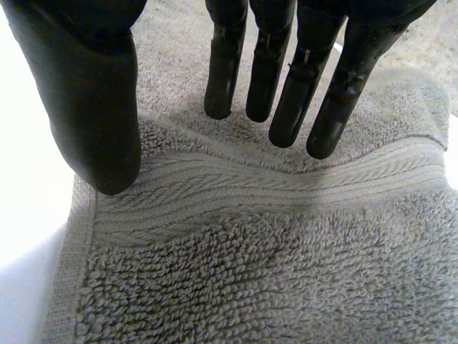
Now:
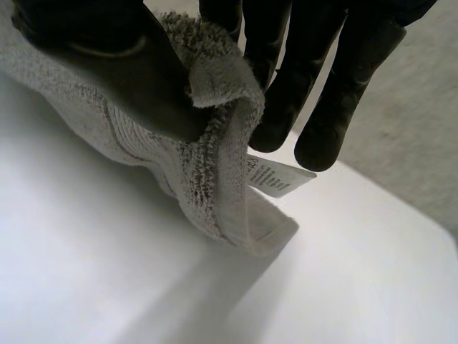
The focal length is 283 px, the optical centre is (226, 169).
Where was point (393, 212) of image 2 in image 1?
out of view
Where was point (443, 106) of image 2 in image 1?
out of view
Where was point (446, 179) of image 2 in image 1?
out of view
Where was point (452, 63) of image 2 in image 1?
out of view
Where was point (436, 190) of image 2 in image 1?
out of view
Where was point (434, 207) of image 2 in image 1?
out of view
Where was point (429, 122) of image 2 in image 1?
out of view
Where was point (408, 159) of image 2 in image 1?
out of view
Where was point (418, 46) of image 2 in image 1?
out of view
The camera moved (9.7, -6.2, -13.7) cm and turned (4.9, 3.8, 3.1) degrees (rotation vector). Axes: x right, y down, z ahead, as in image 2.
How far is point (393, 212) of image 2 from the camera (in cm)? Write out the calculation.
Same point in image 1: out of view, so can't triangulate
Estimated depth ~ 60.1 cm
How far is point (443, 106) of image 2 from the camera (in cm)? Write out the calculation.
Same point in image 1: out of view, so can't triangulate
Estimated depth ~ 55.8 cm
